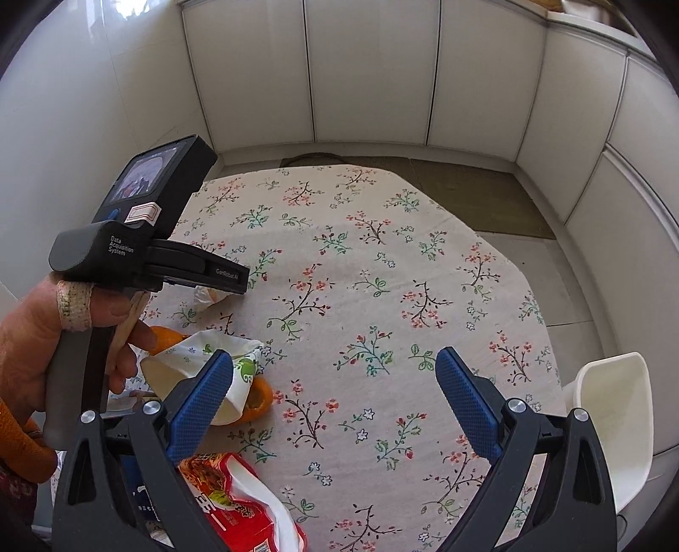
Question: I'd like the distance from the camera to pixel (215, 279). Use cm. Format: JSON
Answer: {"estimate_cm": 15.2}

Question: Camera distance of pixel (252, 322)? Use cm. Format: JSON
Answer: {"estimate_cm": 24.2}

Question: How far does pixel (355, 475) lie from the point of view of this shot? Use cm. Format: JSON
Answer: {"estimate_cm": 16.0}

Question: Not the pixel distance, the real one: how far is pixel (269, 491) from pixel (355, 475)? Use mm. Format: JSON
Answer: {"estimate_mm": 67}

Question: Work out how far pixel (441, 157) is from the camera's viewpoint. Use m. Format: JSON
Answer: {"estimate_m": 0.866}

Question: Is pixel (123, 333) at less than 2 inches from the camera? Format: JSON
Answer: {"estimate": false}

